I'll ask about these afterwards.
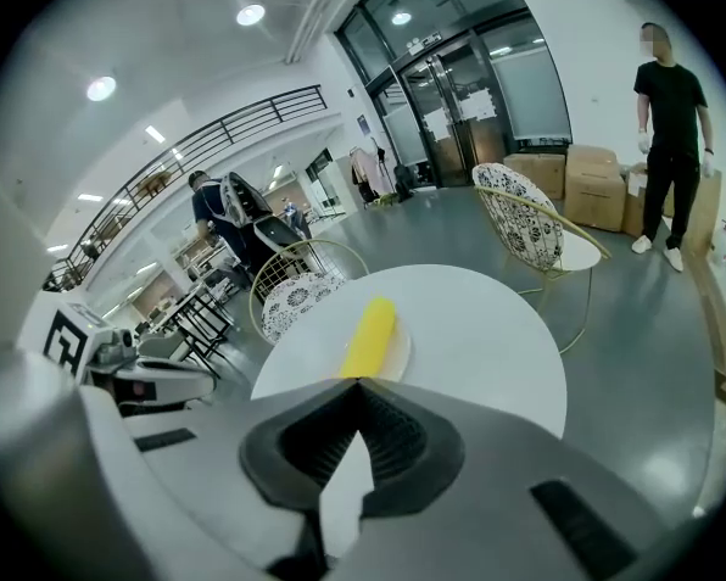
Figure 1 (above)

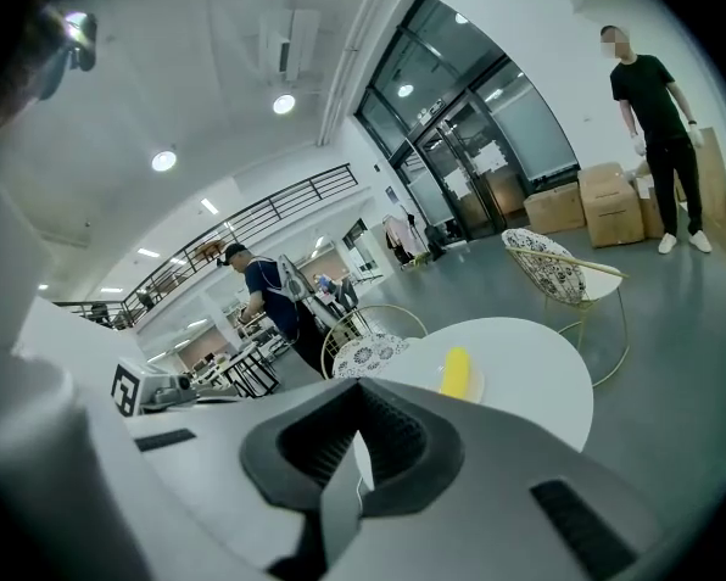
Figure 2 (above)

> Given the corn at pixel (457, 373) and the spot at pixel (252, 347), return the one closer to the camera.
the corn at pixel (457, 373)
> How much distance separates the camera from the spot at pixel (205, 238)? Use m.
3.87 m
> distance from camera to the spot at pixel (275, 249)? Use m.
4.51 m
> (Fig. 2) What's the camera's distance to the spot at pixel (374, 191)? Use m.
4.72 m
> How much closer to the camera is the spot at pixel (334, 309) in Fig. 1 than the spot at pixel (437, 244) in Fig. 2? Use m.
3.60 m
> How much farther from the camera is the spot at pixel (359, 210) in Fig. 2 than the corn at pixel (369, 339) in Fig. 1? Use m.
5.16 m
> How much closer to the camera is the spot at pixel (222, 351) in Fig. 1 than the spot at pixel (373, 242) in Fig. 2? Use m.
3.37 m
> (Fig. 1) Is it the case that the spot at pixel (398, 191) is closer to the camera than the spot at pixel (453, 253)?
no
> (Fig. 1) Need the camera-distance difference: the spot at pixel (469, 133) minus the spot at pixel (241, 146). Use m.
-0.71 m
